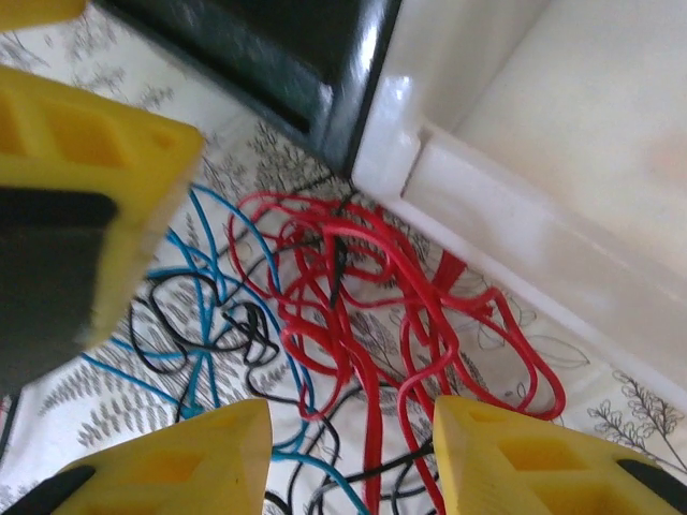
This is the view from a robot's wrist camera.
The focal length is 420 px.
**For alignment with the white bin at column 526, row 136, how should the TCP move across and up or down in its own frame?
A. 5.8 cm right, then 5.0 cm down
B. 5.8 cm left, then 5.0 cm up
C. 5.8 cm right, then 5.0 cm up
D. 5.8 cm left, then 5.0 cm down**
C.

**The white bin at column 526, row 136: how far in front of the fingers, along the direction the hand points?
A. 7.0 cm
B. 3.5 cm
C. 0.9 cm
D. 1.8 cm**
A.

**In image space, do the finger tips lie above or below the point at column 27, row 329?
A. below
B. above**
A.

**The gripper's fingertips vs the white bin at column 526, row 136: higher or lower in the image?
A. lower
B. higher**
A.

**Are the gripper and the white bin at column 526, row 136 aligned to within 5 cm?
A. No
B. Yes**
A.

